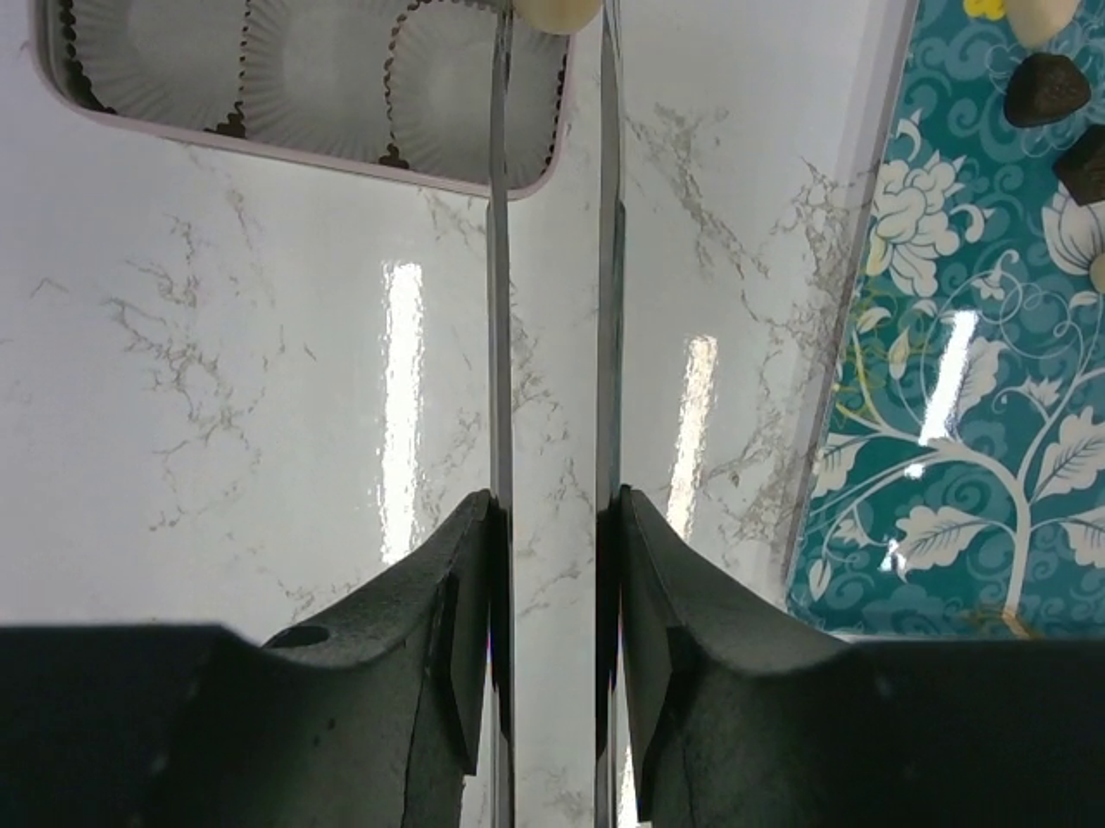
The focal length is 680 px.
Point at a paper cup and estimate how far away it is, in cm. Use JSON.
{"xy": [442, 43], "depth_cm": 27.0}
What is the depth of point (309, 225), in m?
0.30
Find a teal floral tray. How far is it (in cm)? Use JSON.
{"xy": [957, 508], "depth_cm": 36.6}
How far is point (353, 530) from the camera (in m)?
0.34
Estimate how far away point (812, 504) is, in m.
0.36
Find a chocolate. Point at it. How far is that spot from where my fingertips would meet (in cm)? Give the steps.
Where the fingertips would meet: at (554, 501), depth ≈ 14.9 cm
Chocolate: at (1048, 87), depth ≈ 29.2 cm
Ahead = object depth − fingertip depth = 29.2 − 14.9 = 14.3 cm
Right of the fingertips ≈ 21.3 cm
Down from the fingertips ≈ -16.2 cm
Straight-line distance = √(ahead² + right² + down²) = √(14.3² + 21.3² + (-16.2)²) = 30.3 cm
